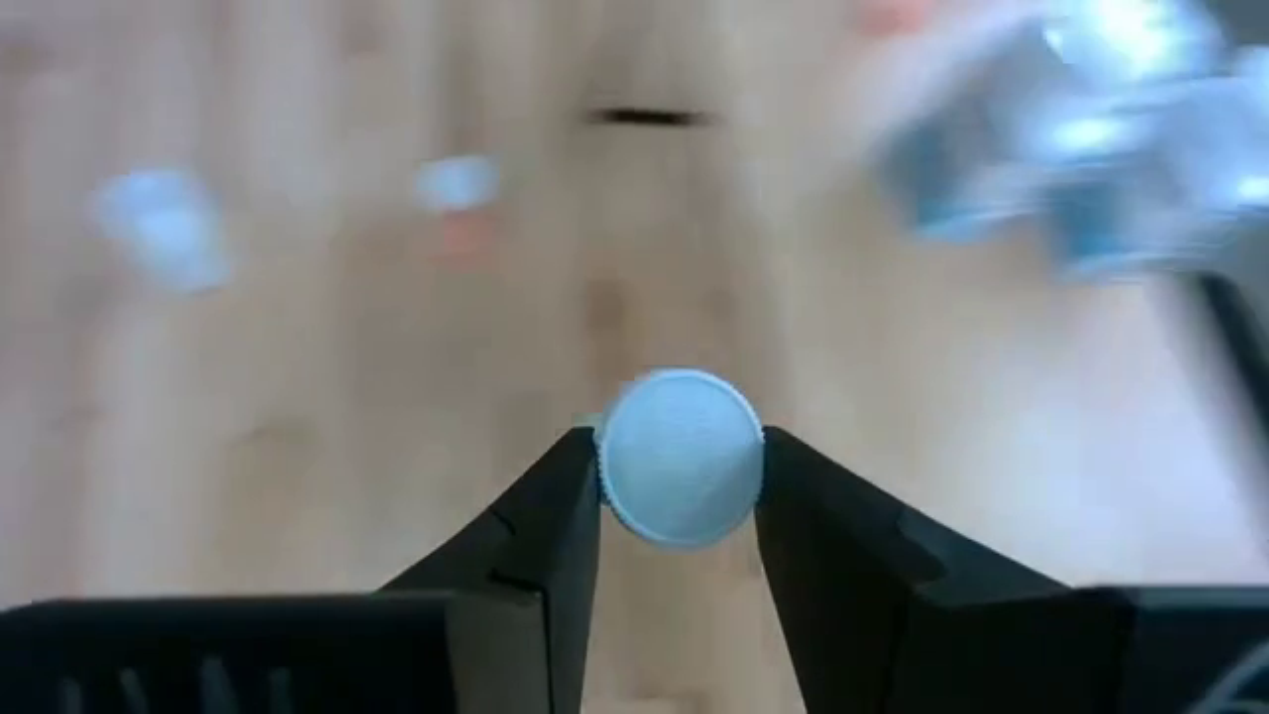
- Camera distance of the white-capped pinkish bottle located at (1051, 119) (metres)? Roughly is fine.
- Roughly 0.19 metres from the viewpoint.
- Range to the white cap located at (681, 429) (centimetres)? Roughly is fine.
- It's 10 centimetres away.
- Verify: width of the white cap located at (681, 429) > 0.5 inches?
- yes
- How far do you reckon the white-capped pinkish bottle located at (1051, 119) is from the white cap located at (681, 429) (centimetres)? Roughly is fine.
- Approximately 17 centimetres.
